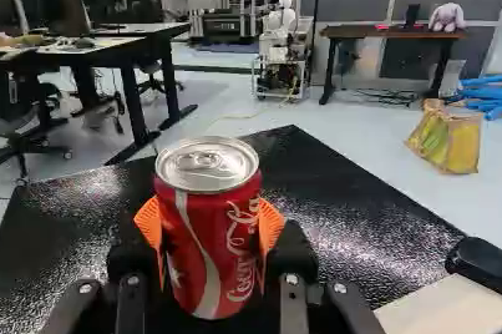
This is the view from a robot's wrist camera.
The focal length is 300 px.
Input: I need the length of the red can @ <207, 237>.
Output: approximately 0.4 ft
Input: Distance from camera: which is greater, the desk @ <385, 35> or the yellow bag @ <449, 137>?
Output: the desk
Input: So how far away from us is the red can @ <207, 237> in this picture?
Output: approximately 0.5 ft
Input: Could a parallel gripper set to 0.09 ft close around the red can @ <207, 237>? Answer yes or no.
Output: no
